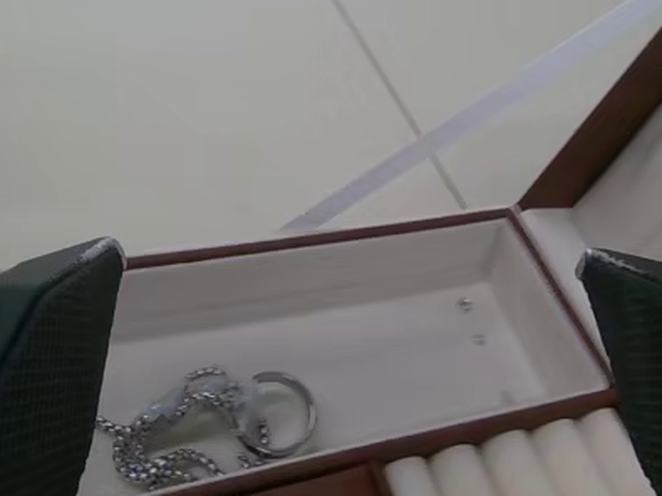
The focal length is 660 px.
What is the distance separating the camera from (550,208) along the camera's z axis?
25.3 cm

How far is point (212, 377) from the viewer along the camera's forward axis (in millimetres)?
229

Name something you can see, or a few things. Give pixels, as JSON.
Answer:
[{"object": "white ribbon stay", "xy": [574, 41]}]

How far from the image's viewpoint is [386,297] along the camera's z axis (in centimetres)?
25.6

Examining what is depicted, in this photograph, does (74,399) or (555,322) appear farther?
(555,322)

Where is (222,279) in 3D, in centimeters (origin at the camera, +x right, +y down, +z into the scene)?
(-3.8, 1.1, 22.5)

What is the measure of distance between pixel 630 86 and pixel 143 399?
7.68 inches

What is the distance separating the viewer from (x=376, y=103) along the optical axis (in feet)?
1.190

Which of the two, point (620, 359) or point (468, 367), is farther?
point (468, 367)

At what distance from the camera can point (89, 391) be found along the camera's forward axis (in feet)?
0.285

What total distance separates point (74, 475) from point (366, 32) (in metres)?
0.369

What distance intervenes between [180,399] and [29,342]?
16.2 centimetres

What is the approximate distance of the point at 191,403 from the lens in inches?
8.78

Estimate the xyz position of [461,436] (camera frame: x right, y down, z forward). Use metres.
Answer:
(0.038, 0.054, 0.194)

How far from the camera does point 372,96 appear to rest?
36.5cm

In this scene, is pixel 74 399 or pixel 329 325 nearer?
pixel 74 399

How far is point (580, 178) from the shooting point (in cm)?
24.7

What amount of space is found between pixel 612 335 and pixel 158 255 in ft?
0.507
